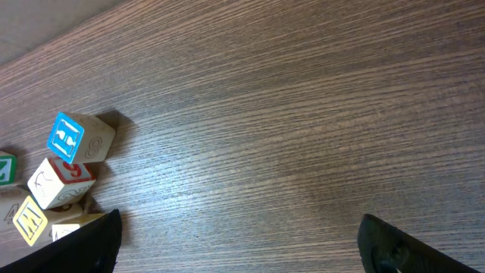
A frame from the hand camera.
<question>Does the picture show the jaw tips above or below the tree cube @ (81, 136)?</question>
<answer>The jaw tips appear below the tree cube @ (81, 136) in the picture.</answer>
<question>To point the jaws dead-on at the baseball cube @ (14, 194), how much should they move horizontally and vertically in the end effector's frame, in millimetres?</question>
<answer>It's 208 mm left and 71 mm down.</answer>
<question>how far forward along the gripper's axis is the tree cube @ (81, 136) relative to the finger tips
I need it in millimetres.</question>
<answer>That'd be 88 mm.</answer>
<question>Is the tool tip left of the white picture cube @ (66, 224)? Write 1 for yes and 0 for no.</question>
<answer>0</answer>
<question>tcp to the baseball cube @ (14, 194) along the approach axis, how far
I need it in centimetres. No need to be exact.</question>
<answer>The baseball cube @ (14, 194) is 11 cm ahead.</answer>
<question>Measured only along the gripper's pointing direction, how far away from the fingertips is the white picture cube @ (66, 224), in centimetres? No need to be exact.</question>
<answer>It's 6 cm.</answer>
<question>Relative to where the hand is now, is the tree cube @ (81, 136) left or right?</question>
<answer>Left for the tree cube @ (81, 136).</answer>
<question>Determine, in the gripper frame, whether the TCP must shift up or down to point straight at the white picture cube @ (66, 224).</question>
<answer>Move down.</answer>
